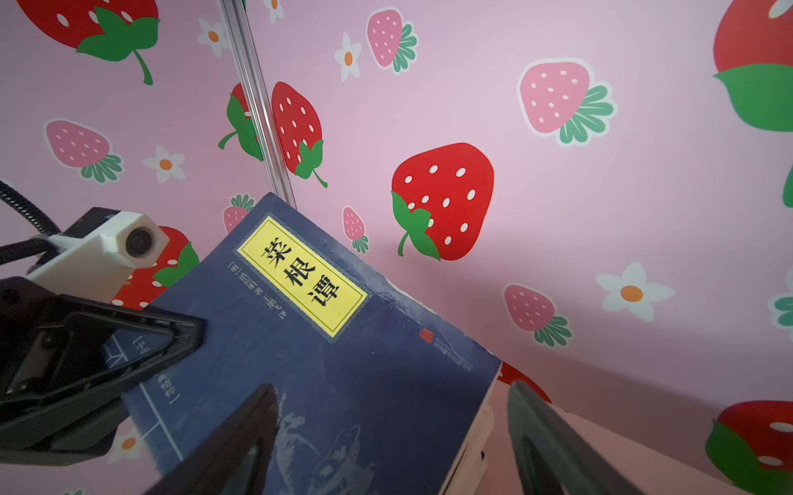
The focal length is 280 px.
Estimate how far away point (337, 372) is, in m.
0.141
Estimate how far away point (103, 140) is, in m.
0.459
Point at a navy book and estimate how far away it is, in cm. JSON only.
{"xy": [381, 378], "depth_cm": 13.9}
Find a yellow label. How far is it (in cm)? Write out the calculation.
Position in the image: (323, 293)
Edges: (285, 294), (317, 255)
Span in the image = sqrt((317 - 285)^2 + (294 - 255)^2) = 50 px
Real span ≈ 2.9 cm
Depth = focal length * real span / span in the image = 280 * 2.9 / 50 = 16.2 cm
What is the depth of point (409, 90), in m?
0.400
